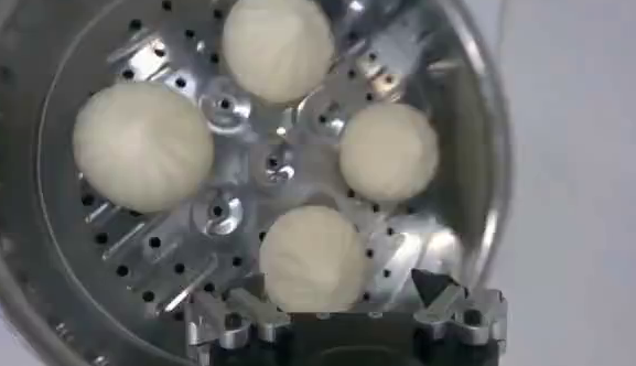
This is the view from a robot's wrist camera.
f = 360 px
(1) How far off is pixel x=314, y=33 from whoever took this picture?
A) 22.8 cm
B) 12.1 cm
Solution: A) 22.8 cm
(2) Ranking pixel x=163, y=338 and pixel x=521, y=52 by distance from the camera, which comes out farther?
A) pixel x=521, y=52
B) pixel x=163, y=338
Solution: A) pixel x=521, y=52
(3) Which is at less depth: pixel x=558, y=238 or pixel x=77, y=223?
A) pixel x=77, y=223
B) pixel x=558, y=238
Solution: A) pixel x=77, y=223
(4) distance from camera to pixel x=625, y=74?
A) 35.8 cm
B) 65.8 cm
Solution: A) 35.8 cm
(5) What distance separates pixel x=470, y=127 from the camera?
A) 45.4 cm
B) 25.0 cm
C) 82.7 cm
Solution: B) 25.0 cm
